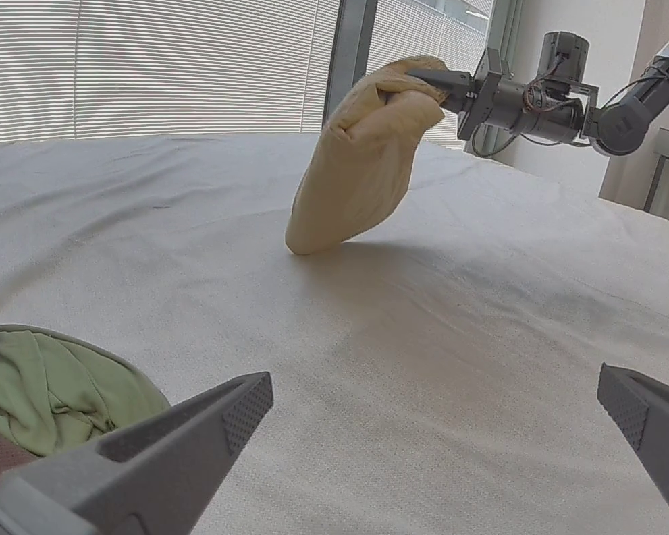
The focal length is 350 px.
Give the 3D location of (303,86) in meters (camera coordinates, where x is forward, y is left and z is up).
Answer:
(1.359, 0.158, 0.742)

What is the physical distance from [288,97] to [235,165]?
737 millimetres

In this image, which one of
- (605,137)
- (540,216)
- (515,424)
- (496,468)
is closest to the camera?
(496,468)

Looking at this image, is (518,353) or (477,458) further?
(518,353)

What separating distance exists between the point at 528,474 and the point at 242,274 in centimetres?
32.6

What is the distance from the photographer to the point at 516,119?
32.8cm

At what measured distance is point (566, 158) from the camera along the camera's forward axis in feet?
5.48

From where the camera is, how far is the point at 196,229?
18.65 inches

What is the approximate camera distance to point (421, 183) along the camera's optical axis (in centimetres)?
80.8

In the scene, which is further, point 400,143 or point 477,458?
point 400,143

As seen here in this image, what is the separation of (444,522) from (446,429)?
0.232 feet

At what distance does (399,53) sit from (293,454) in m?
1.70

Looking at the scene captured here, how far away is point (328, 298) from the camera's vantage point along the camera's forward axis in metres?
0.37

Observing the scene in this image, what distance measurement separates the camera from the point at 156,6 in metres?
0.89

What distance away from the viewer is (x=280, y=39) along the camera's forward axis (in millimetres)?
1195

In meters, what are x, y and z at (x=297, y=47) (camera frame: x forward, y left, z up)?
(1.256, 0.189, 0.867)

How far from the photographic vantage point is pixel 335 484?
0.681ft

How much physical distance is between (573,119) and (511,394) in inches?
11.99

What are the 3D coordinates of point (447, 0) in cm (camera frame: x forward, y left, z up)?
(143.4, -53.5, 140.5)

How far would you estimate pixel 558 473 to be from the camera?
199 millimetres

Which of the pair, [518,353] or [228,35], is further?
[228,35]

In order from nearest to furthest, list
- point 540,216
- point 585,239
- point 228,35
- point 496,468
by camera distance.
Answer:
1. point 496,468
2. point 585,239
3. point 540,216
4. point 228,35

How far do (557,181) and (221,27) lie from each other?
1.91 meters
